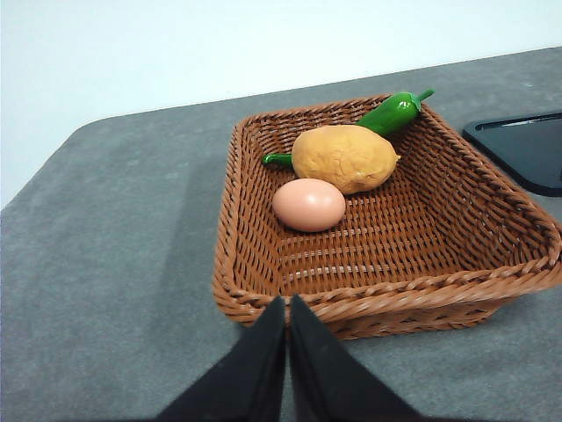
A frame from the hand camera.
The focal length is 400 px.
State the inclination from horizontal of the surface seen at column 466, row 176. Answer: 66°
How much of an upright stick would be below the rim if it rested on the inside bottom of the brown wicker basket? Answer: 5.2 centimetres
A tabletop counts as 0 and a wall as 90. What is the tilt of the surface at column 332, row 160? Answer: 62°
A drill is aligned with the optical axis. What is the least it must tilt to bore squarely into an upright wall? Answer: 33°
